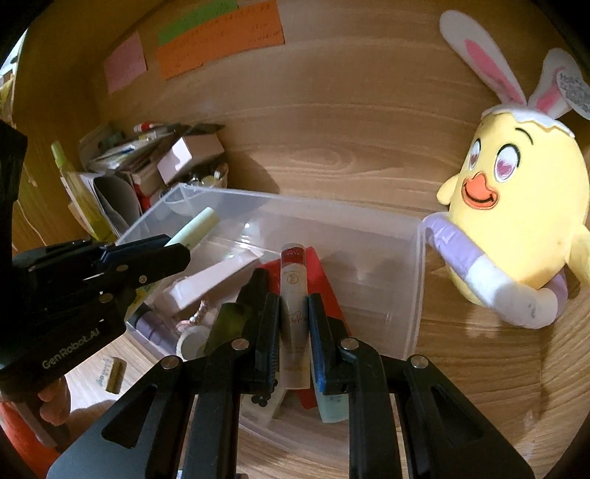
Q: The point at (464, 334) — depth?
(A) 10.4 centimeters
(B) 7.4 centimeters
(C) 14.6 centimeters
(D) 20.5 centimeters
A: C
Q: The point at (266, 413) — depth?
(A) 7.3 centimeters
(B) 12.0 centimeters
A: B
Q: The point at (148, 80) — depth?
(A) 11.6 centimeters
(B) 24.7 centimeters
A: B
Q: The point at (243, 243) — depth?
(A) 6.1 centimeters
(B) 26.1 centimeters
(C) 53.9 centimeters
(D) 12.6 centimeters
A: B
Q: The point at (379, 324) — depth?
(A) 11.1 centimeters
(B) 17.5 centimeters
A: B
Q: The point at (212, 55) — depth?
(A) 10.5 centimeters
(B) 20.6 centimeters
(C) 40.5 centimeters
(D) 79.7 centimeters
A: B
